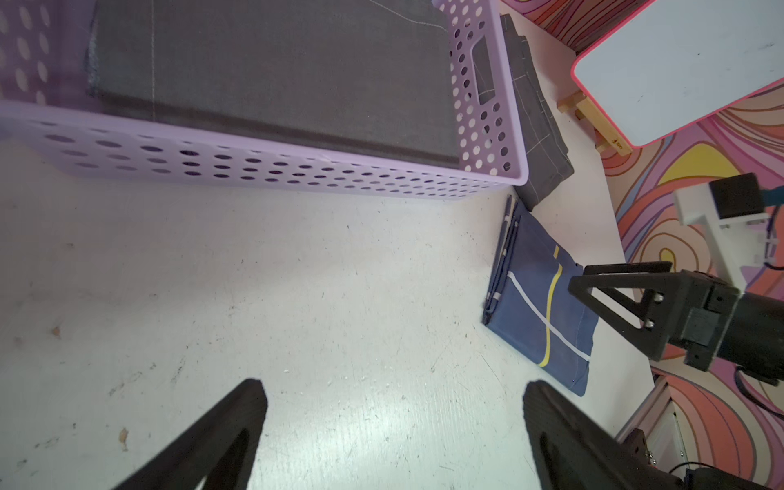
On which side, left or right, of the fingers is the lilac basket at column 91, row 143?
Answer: left
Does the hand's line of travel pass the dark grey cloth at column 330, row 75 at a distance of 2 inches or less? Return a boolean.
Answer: False
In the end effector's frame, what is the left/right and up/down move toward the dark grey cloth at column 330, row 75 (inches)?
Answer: 1.8 left, 3.9 up
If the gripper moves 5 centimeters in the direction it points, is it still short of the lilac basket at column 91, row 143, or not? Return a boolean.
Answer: True
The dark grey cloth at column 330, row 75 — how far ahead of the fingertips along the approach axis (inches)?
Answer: 6.9
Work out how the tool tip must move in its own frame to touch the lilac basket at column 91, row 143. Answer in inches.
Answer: 5.3 left, 2.7 up, 2.6 forward
